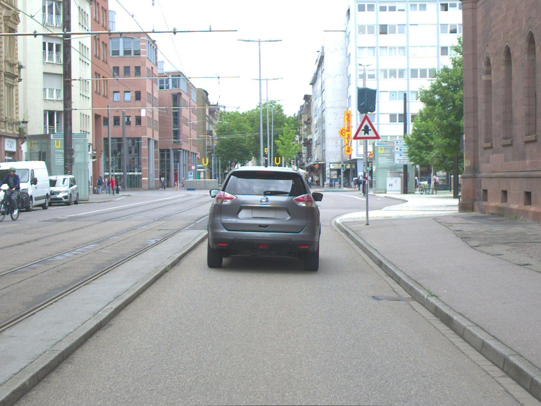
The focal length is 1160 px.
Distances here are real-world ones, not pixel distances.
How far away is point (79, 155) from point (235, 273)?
2201 inches

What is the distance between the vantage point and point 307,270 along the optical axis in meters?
17.9

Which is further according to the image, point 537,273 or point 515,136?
point 515,136

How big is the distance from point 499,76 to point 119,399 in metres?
31.6

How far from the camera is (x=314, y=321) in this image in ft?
38.4

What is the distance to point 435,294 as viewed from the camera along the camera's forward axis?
46.8ft

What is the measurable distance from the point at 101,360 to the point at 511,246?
42.3 feet

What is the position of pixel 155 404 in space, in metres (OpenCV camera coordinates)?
(-0.74, 1.27, 7.41)

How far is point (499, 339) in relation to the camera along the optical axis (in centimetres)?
1002

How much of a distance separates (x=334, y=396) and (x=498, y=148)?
3035 centimetres

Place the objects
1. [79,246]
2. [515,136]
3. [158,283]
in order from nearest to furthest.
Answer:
[158,283], [79,246], [515,136]

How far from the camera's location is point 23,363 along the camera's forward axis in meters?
8.29

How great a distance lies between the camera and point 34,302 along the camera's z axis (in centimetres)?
1241

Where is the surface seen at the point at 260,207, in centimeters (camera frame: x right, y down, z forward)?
(-16, 7, 1762)

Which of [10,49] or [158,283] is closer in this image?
[158,283]

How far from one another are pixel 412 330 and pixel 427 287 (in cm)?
369

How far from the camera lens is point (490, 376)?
28.5ft

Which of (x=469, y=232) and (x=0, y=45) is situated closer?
(x=469, y=232)

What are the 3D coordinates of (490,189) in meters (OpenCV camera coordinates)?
(7.18, -0.42, 37.64)

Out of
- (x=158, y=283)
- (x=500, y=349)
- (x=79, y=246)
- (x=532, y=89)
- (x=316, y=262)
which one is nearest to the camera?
(x=500, y=349)

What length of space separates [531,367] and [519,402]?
3.31 ft

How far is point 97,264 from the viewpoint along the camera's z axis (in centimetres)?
1744

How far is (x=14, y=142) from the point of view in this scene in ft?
230
